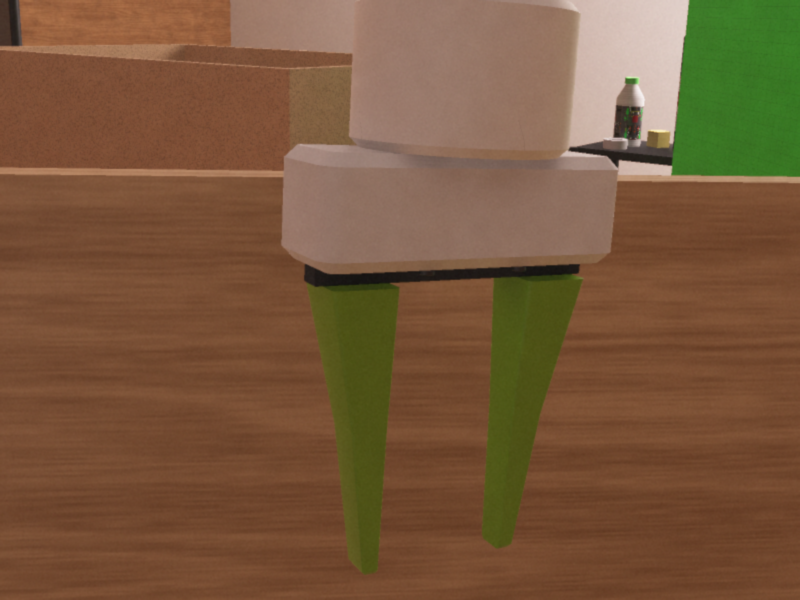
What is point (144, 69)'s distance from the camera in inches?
32.80

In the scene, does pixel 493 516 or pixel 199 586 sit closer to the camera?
pixel 493 516

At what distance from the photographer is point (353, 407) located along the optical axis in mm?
314

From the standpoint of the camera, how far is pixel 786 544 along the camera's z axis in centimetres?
57.0

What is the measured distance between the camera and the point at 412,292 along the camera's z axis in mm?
506

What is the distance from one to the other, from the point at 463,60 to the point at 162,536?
0.342 meters

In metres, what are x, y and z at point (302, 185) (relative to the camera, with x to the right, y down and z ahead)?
(-0.029, -0.034, 0.298)

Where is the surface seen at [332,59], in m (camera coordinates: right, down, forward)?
(-0.072, -0.257, 1.080)

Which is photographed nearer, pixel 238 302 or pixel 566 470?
pixel 238 302

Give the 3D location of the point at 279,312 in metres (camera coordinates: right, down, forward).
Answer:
(-0.060, 0.006, 0.502)

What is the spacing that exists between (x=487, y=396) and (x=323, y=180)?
0.263 metres

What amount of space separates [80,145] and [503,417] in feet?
2.152

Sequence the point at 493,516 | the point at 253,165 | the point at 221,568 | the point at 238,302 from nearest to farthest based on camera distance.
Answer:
the point at 493,516 → the point at 238,302 → the point at 221,568 → the point at 253,165

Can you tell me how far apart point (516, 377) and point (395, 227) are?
0.255 feet

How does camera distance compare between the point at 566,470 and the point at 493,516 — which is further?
the point at 566,470

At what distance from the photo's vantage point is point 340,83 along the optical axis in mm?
809

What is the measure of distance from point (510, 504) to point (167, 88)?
576 mm

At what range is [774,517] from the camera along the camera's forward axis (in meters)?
0.564

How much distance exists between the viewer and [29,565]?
52.5cm

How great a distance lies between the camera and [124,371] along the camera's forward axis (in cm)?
50.2

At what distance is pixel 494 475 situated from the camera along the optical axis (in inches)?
14.07

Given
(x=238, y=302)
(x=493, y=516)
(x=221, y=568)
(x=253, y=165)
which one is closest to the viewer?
(x=493, y=516)

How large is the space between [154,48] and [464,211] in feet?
3.060
